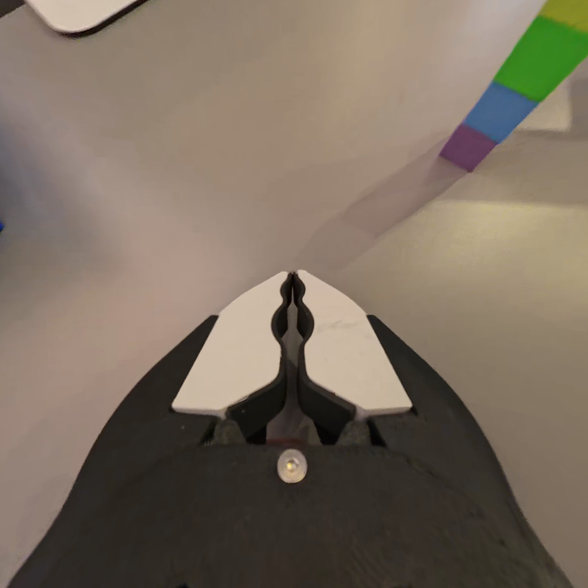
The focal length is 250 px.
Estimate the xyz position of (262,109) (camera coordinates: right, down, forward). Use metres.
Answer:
(-0.024, -0.140, 0.186)

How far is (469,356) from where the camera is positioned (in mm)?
141

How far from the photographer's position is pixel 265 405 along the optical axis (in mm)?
70

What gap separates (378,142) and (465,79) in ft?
0.282

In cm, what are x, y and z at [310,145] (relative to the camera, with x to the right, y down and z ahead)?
(1.2, -10.7, 17.8)

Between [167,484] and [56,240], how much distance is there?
19.8cm

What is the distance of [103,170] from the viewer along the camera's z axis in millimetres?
179

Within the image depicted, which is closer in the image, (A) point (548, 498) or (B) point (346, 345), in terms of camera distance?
(B) point (346, 345)

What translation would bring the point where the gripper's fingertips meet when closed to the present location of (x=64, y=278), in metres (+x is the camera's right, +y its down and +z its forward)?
(-0.150, 0.000, 0.019)

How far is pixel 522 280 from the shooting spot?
0.150m

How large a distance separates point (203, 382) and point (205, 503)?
0.030 metres

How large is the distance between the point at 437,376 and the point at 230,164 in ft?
0.588

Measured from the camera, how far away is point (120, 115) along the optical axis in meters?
0.190

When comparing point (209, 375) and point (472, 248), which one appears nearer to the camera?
point (209, 375)

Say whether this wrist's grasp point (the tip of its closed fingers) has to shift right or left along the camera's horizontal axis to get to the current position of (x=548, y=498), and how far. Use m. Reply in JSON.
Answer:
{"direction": "right", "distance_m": 0.128}

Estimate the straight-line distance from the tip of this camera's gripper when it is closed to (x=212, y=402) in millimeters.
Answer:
90

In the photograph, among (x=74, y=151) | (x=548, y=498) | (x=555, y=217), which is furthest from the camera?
(x=74, y=151)

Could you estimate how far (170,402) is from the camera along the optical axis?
6.4 cm

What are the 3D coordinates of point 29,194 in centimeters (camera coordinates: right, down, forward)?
(-19.0, -7.1, 17.7)

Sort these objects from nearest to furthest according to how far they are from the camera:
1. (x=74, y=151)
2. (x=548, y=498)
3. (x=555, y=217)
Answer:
(x=548, y=498) → (x=555, y=217) → (x=74, y=151)

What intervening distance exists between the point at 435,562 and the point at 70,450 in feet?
0.604

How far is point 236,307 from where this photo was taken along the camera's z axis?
9.9cm

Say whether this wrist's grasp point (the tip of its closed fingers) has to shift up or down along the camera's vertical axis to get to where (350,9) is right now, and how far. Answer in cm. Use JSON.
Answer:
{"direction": "up", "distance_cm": 22.6}

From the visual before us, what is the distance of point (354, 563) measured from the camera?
0.038 m

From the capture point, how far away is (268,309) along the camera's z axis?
9.7cm

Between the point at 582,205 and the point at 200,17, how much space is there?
32.4 centimetres

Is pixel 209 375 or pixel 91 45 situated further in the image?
pixel 91 45
